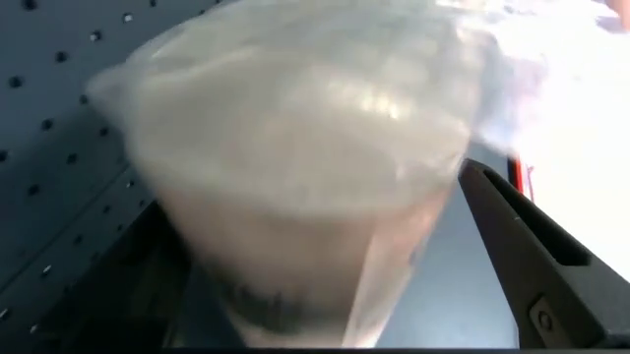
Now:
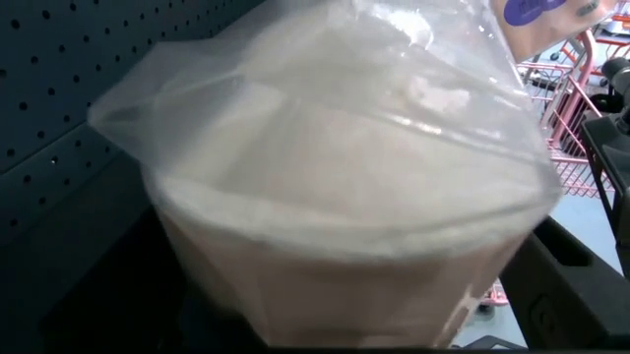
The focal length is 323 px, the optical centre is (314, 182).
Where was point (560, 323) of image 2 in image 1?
on the gripper
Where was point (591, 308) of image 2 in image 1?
on the gripper
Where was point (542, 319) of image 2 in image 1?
on the gripper
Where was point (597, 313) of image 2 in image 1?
on the gripper
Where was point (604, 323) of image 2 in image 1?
on the gripper
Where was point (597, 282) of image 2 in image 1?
on the gripper
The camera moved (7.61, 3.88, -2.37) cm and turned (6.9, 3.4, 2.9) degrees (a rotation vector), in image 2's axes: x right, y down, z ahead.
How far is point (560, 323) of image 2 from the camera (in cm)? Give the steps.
Match in image 1: it moves with the camera, so can't triangulate
Depth by eye ~ 7.4 cm
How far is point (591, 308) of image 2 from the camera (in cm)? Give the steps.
Match in image 1: it moves with the camera, so can't triangulate
Depth by eye ~ 6.6 cm
